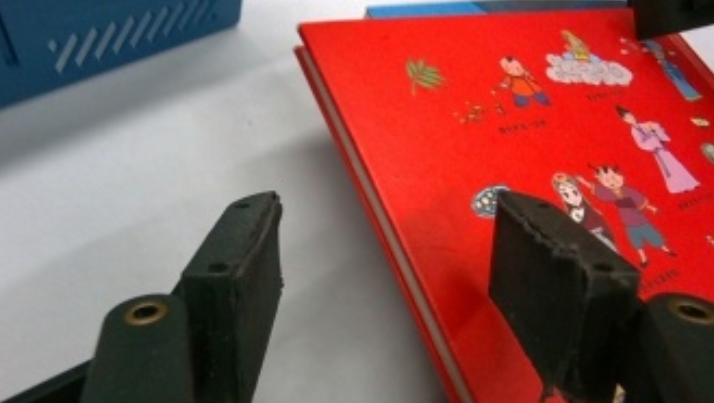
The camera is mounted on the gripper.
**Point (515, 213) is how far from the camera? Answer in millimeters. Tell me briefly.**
In this image, the depth of point (515, 213) is roughly 88 millimeters.

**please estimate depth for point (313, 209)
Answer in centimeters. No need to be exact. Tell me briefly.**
Point (313, 209) appears at a camera distance of 16 centimeters.

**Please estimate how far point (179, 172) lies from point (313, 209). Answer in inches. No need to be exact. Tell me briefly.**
In the real scene, point (179, 172) and point (313, 209) are separated by 2 inches, point to point.

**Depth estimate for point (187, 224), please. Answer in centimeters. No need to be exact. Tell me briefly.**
Along the camera's viewing axis, point (187, 224) is 14 centimeters out.

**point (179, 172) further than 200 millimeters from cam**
nope

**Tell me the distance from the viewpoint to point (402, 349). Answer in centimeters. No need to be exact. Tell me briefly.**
The distance from the camera to point (402, 349) is 15 centimeters.

